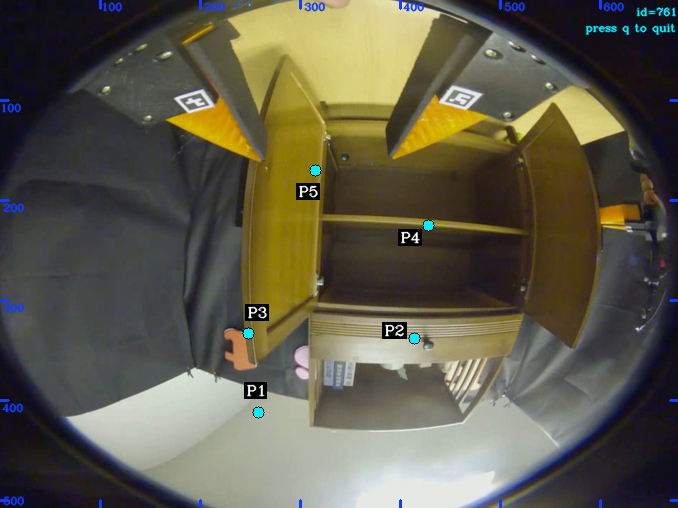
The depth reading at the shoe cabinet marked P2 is four hundred sixty-four millimetres.
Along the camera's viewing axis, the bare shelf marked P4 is four hundred eighty-three millimetres out.
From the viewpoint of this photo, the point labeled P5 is four hundred thirty-six millimetres away.
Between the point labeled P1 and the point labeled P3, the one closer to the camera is the point labeled P3.
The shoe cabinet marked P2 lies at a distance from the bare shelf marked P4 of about two hundred ninety-three millimetres.
